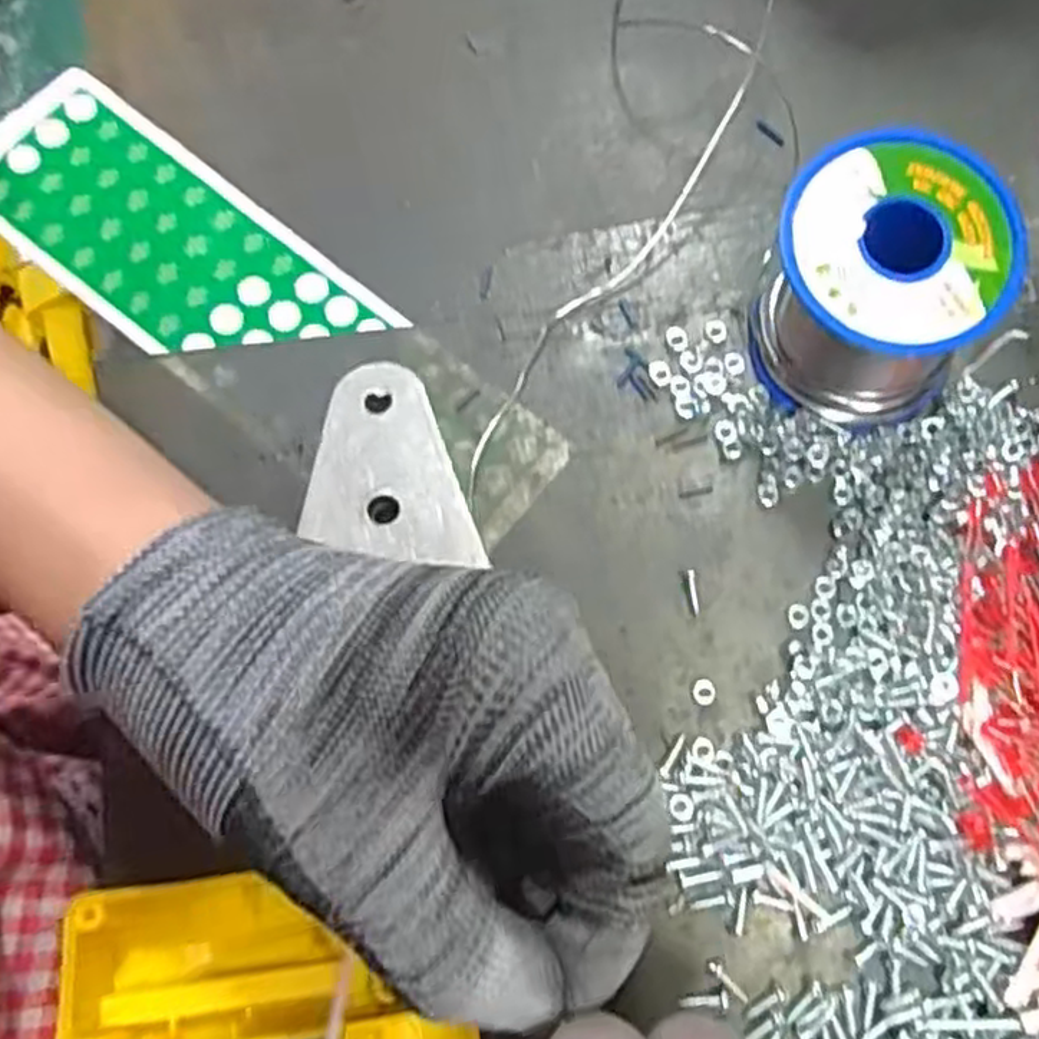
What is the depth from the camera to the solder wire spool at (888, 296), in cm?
28.2
